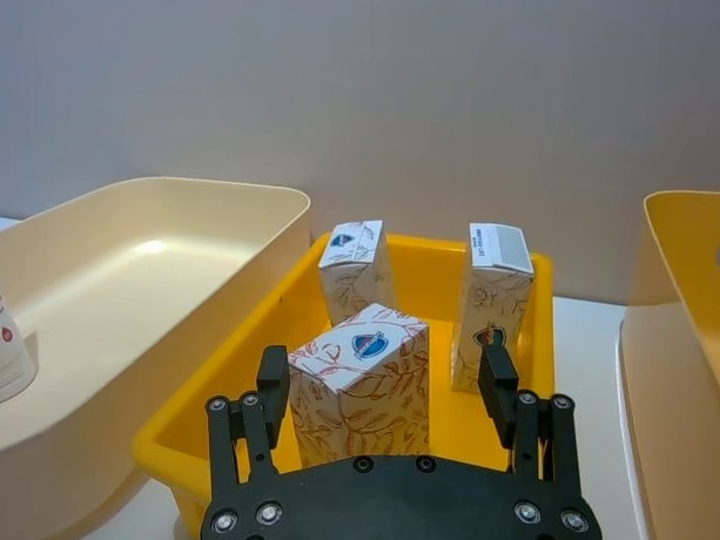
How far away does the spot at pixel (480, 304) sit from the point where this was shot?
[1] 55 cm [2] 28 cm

[2]

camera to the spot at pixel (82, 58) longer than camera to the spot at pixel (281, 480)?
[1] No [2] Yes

[2]

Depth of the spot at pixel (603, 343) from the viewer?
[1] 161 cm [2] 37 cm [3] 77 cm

[2]

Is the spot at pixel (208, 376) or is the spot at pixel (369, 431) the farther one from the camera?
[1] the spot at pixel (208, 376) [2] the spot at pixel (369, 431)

[1]

